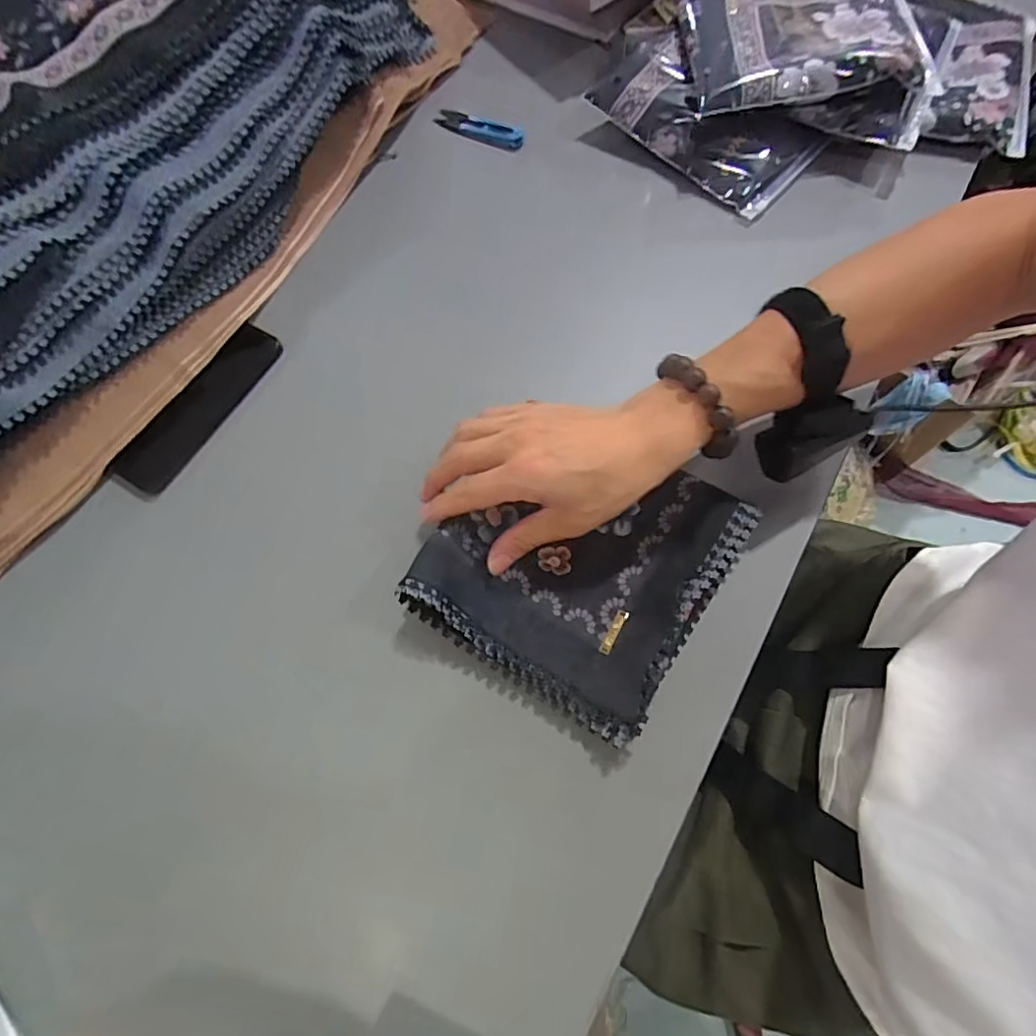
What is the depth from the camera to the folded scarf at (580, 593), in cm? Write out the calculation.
Opposite edges: (432, 531), (671, 667)
Physical size across the view ≈ 18.4 cm
Size in pixels = √((671 - 432)² + (667 - 531)²) = 275 px
Focal length ≈ 550 px
Depth = focal length × physical size / size in pixels = 550 × 18.4 / 275 = 36.8 cm
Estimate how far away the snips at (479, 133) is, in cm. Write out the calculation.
Opposite edges: (437, 117), (523, 143)
Physical size across the view ≈ 9.0 cm
Size in pixels = √((523 - 437)² + (143 - 117)²) = 90 px
Depth = focal length × physical size / size in pixels = 550 × 9.0 / 90 = 55.0 cm
